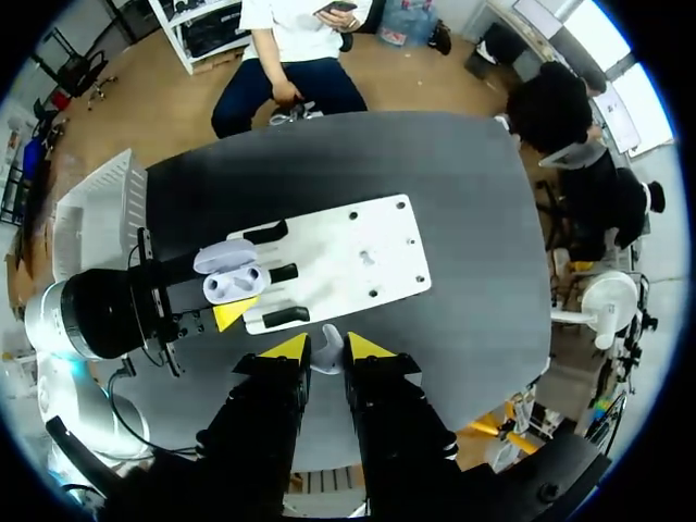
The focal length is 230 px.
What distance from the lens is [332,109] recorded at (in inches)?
27.59

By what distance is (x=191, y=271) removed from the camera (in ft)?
0.520

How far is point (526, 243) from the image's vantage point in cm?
38.4

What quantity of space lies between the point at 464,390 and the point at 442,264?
0.268 metres

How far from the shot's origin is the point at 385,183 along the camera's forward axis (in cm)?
36.6

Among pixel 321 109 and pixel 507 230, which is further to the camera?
pixel 321 109

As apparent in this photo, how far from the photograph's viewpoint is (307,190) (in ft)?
1.166

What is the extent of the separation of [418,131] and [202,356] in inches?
22.36

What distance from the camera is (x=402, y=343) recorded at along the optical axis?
345mm

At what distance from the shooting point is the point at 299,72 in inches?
26.36

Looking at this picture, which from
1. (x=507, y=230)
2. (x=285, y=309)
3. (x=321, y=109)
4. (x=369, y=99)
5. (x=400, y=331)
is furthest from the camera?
(x=369, y=99)

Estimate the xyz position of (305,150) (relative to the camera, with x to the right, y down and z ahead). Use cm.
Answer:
(-5.1, -17.4, 36.2)

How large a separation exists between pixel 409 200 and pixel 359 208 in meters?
0.087

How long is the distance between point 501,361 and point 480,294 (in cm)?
18.0

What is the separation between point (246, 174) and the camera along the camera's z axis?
0.351m

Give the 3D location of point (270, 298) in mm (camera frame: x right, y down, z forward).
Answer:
(-97, 67, 329)

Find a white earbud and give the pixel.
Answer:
(325, 350)

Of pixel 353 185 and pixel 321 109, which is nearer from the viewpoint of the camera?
pixel 353 185
